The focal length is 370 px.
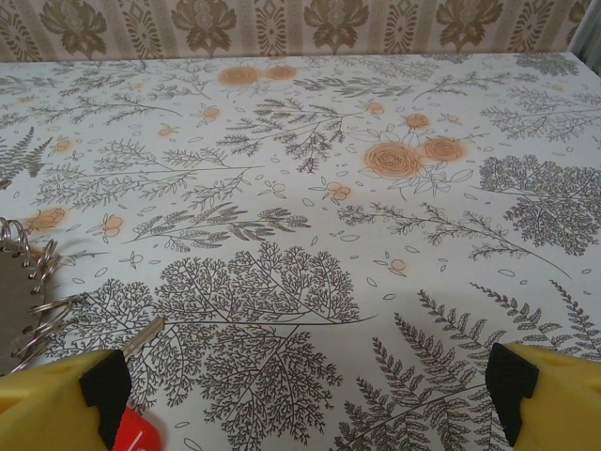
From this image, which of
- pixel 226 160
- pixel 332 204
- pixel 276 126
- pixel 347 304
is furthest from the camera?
pixel 276 126

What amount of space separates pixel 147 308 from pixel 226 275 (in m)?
0.043

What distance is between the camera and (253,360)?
17.1 cm

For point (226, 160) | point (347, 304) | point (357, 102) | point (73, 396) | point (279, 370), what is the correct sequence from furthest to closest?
point (357, 102), point (226, 160), point (347, 304), point (279, 370), point (73, 396)

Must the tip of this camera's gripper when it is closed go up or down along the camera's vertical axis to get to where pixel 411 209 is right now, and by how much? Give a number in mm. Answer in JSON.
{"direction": "up", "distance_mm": 46}

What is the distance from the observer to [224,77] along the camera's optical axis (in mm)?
352

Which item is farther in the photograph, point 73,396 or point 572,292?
point 572,292

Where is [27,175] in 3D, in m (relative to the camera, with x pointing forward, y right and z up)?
(0.262, -0.199, 0.036)

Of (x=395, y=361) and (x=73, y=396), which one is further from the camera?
(x=395, y=361)

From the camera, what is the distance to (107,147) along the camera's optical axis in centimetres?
28.2

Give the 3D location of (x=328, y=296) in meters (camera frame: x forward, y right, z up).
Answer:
(0.193, 0.013, -0.037)

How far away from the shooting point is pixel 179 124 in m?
0.301

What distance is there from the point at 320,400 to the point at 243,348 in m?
0.043

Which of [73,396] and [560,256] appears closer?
[73,396]

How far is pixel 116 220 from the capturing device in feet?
0.758

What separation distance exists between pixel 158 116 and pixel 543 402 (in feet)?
1.048

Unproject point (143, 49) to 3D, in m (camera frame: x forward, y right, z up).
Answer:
(0.413, -0.182, 0.200)

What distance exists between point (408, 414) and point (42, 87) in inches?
16.09

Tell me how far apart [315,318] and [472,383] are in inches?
3.01

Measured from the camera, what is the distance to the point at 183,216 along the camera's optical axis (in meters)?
0.232

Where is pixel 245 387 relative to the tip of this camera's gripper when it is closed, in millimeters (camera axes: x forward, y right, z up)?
(70, -27, -37)

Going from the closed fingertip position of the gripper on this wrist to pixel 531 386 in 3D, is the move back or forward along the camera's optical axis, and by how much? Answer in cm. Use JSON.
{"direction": "back", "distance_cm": 1.7}

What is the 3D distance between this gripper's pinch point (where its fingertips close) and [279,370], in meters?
0.081

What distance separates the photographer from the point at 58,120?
30.8cm

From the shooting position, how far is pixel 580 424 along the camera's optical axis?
0.064 meters

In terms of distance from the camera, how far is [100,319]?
0.186 metres

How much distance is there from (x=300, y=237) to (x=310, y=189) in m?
0.042
